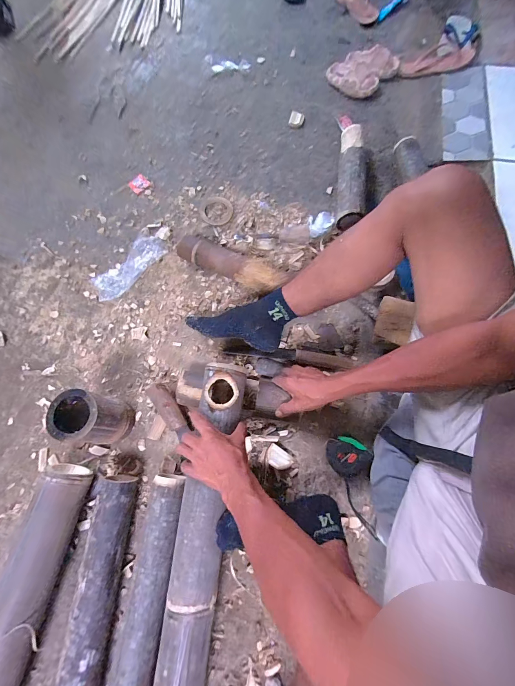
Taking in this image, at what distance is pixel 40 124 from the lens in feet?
2.904

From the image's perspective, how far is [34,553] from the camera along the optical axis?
0.524m

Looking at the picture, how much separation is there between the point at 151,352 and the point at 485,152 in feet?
3.435

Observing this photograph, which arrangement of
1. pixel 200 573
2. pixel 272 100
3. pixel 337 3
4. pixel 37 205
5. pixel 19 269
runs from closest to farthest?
1. pixel 200 573
2. pixel 19 269
3. pixel 37 205
4. pixel 272 100
5. pixel 337 3

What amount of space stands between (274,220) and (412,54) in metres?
0.749

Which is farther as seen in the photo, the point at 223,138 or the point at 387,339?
the point at 223,138

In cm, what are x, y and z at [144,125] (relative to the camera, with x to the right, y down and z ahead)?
(-34.5, -66.6, 85.5)

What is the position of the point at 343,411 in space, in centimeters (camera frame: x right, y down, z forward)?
(19.8, 15.8, 64.3)

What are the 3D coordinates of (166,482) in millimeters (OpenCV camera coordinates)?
(-178, 273, 547)

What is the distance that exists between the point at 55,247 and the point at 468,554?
1.059 m

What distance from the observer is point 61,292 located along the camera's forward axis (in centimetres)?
74.0

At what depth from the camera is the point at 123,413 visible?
1.946ft

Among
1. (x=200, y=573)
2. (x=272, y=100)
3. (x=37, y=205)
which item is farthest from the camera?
(x=272, y=100)

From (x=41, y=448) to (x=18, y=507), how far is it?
117 mm

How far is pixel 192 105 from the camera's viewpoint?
892mm

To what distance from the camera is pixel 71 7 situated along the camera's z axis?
3.343 feet

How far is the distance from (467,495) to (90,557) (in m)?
0.625

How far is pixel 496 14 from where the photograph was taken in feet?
2.931

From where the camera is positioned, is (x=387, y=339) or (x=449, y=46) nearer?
(x=387, y=339)

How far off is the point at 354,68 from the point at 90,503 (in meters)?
1.431

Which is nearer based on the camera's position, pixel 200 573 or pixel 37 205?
pixel 200 573

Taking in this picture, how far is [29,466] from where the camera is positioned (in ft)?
2.001

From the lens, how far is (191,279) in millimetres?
740
